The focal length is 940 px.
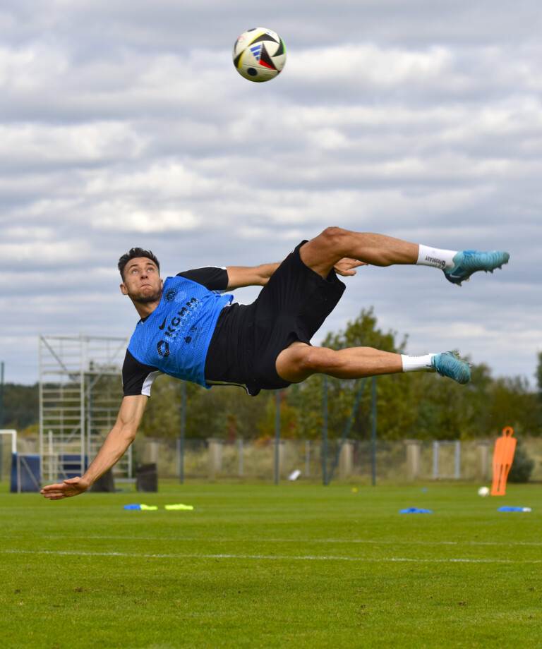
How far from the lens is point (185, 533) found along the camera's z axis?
11789mm

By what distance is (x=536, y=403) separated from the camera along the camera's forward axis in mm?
59625

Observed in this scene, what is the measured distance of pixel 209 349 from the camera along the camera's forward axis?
7.15 metres

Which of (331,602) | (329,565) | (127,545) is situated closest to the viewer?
(331,602)

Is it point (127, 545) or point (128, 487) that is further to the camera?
point (128, 487)

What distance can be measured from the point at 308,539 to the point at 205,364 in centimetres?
454

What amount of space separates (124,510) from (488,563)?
1041 cm

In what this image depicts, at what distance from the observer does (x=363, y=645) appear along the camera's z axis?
4547mm

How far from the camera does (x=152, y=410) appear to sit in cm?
5872

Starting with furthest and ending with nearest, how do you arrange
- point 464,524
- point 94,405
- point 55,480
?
point 94,405, point 55,480, point 464,524

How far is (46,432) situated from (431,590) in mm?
38000

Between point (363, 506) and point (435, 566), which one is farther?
point (363, 506)

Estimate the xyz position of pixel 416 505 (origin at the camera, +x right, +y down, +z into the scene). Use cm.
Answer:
(332, 415, 2152)

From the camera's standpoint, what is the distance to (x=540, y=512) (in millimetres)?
17625

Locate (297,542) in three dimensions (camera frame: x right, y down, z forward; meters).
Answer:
(0.30, 2.45, 10.52)

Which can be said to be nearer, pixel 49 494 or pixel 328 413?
pixel 49 494

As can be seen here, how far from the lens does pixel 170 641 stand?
4.61m

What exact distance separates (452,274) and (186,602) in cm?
272

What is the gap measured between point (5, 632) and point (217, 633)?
1.09 metres

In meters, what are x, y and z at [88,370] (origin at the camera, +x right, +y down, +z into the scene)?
(-6.30, 1.60, 32.41)

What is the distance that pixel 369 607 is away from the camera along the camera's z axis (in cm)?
578

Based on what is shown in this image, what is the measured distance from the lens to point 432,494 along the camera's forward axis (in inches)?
1121

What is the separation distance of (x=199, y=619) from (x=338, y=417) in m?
40.7
